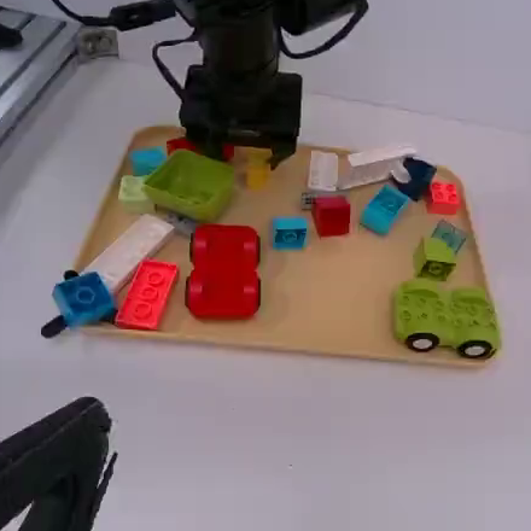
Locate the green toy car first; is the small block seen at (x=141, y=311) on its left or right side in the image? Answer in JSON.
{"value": "left"}
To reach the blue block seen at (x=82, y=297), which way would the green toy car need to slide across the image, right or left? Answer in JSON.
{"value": "left"}
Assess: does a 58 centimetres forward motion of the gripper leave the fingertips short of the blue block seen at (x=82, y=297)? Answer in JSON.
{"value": false}
